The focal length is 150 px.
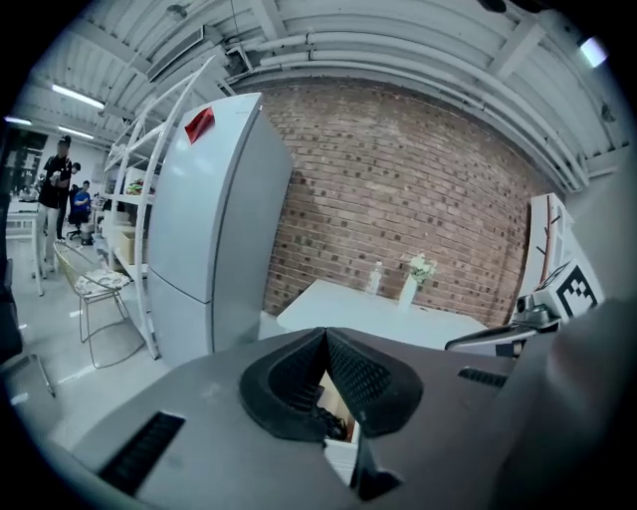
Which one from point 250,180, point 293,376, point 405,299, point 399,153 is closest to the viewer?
point 293,376

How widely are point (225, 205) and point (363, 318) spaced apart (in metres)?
0.707

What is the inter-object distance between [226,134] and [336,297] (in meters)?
0.867

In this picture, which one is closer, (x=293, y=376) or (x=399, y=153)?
(x=293, y=376)

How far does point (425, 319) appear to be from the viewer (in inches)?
27.37

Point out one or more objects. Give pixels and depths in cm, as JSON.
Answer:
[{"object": "grey fridge", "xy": [215, 229], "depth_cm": 46.2}, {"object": "bottle", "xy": [374, 280], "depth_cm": 81.9}, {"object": "brick wall", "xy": [427, 188], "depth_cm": 85.7}]

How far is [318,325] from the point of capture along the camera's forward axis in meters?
0.471

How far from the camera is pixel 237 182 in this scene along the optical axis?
1.645ft

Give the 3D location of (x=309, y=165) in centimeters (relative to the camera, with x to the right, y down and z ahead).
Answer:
(-8.8, -63.1, 97.6)

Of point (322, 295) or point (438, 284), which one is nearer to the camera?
point (322, 295)

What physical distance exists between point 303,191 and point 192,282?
0.839 m

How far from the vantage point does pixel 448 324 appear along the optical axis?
2.192 feet

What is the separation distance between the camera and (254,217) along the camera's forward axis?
68.8cm

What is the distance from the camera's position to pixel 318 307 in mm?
607

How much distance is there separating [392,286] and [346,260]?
356 millimetres

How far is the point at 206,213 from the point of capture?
441 mm

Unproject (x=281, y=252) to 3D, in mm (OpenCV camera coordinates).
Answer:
(-285, -16, 1045)

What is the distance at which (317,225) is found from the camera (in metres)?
0.994
